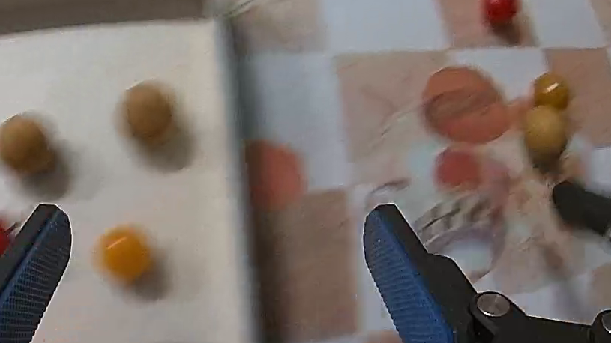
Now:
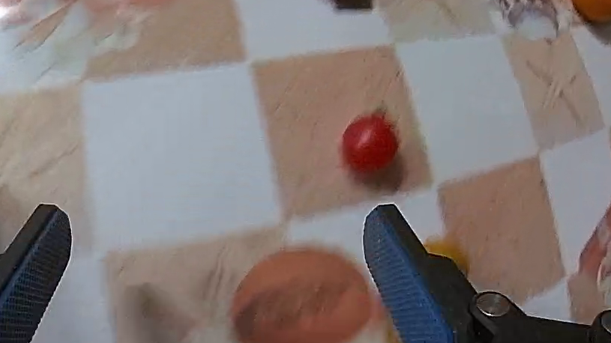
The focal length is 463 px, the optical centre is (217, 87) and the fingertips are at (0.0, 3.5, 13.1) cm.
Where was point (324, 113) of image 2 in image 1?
out of view
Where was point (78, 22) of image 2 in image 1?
out of view
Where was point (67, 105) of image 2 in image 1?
out of view
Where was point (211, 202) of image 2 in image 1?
[403, 31]
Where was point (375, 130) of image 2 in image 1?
out of view
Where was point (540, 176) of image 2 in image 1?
[609, 63]
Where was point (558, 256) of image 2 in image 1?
out of view
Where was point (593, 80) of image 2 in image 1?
out of view
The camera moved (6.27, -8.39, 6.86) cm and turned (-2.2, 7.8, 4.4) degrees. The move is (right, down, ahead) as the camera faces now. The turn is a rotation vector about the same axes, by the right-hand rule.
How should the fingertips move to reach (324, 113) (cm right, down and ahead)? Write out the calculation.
Match in image 1: out of view, so can't triangulate
Depth ≈ 17.7 cm
Right of the camera = (x − centre x) × depth ÷ focal length = (324 − 217) × 17.7 ÷ 463 = 4.1 cm
Down from the camera = (y − centre y) × depth ÷ focal length = (113 − 87) × 17.7 ÷ 463 = 1.0 cm
Offset = (right, down, depth) − fingertips = (4.1, 1.0, 17.7) − (0.0, 3.5, 13.1) = (4.1, -2.5, 4.6) cm
Between the fingers? no
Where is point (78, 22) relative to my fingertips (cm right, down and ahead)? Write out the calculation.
Match in image 1: out of view, so can't triangulate
Depth ≈ 18.0 cm
Right of the camera ≈ -5.6 cm
Down from the camera ≈ -2.6 cm
Offset = (right, down, depth) − fingertips = (-5.6, -2.6, 18.0) − (0.0, 3.5, 13.1) = (-5.6, -6.1, 4.9) cm
Between the fingers? no
